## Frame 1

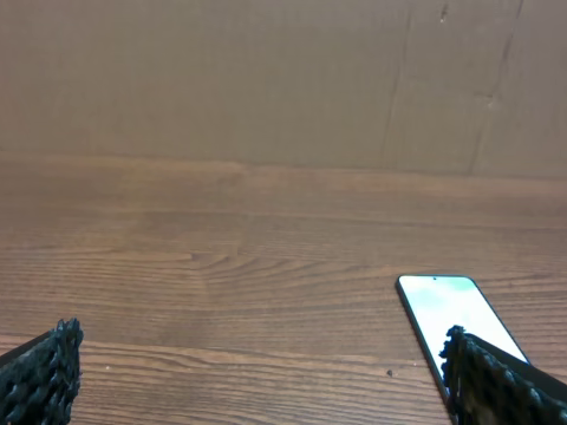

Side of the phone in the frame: right.
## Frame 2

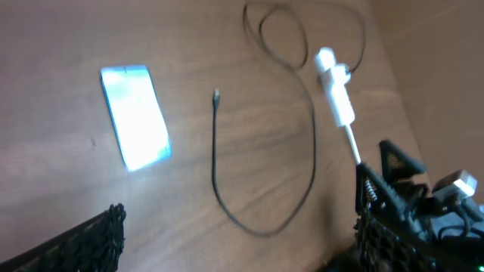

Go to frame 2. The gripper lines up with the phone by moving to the left.
